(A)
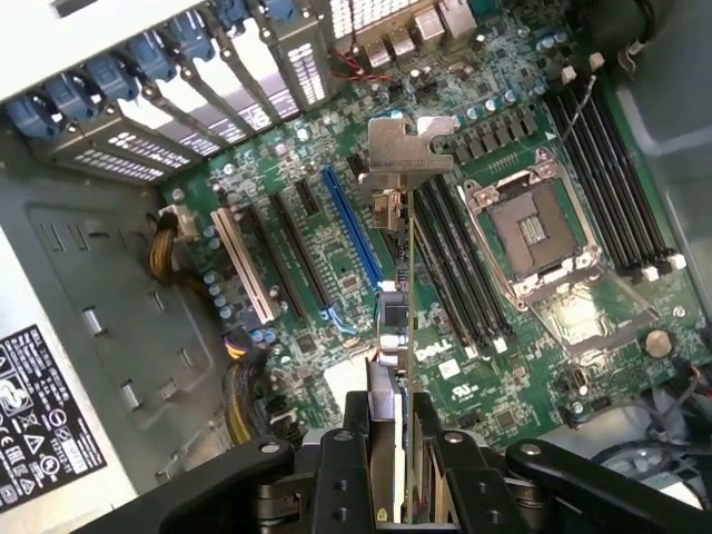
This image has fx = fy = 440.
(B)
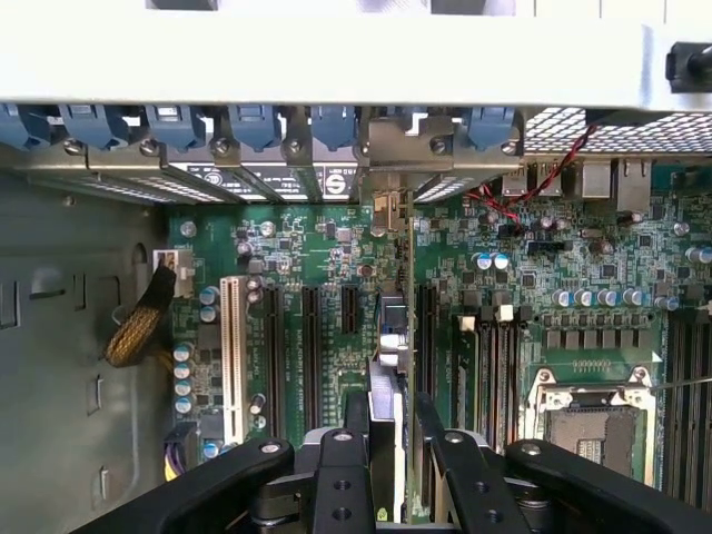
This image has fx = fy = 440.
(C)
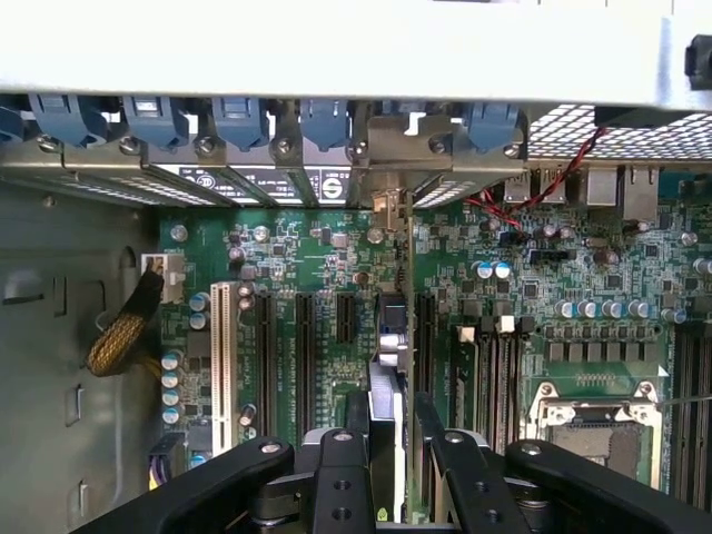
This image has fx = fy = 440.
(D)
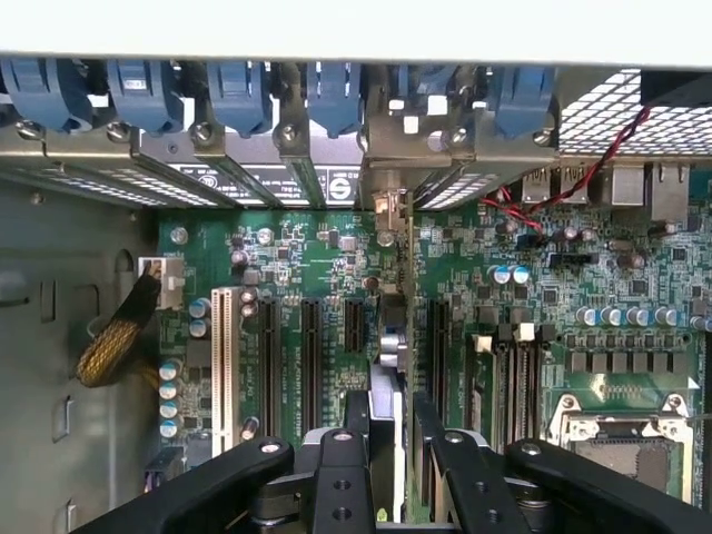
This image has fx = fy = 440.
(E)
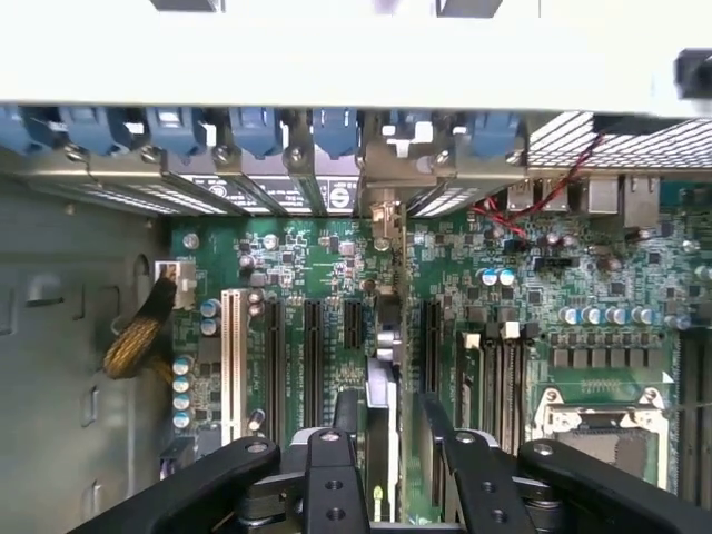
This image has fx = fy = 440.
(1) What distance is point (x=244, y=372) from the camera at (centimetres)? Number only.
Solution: 22.5
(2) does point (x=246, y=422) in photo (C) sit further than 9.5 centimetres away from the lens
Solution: Yes
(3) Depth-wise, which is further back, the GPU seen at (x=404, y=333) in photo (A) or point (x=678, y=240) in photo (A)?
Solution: point (x=678, y=240) in photo (A)
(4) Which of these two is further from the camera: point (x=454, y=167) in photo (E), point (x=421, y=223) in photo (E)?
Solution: point (x=421, y=223) in photo (E)
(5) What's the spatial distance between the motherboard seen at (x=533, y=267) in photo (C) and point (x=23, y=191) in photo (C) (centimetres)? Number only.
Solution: 22.1
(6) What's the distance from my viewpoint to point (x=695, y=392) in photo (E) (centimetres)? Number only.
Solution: 23.8
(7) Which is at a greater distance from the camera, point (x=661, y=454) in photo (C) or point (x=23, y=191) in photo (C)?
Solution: point (x=661, y=454) in photo (C)
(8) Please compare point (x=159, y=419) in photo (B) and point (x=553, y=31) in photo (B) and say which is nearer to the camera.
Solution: point (x=553, y=31) in photo (B)
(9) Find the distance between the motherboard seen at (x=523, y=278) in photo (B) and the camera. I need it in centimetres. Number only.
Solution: 23.9
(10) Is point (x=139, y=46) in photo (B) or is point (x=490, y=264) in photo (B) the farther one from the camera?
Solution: point (x=490, y=264) in photo (B)
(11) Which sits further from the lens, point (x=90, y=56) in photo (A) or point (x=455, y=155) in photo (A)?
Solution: point (x=455, y=155) in photo (A)
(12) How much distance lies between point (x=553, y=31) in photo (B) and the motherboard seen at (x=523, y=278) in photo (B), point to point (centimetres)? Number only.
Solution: 17.3
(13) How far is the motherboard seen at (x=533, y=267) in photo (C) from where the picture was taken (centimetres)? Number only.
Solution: 23.0
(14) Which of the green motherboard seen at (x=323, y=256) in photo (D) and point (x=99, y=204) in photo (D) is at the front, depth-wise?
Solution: point (x=99, y=204) in photo (D)
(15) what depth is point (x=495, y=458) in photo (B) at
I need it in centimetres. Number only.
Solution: 10.2
